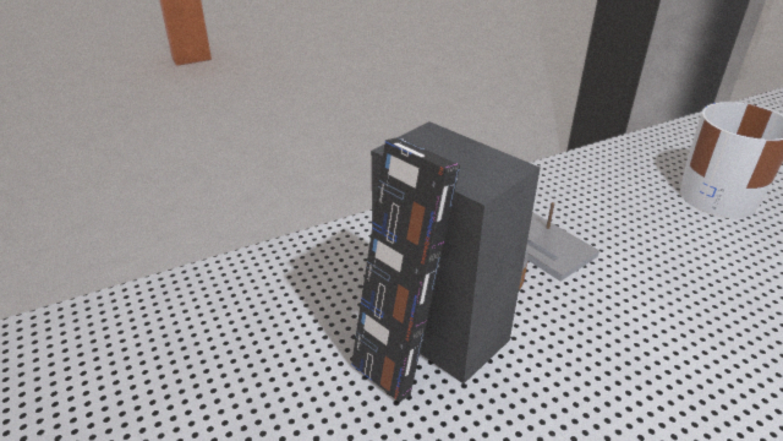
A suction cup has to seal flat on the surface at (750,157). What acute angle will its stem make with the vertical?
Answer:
89°
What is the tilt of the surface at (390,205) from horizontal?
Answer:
78°
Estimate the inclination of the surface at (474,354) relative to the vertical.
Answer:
0°
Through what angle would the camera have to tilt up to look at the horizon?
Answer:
36°
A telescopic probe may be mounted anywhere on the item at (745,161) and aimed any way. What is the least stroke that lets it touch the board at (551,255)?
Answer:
166mm
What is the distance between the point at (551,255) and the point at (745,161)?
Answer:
237mm
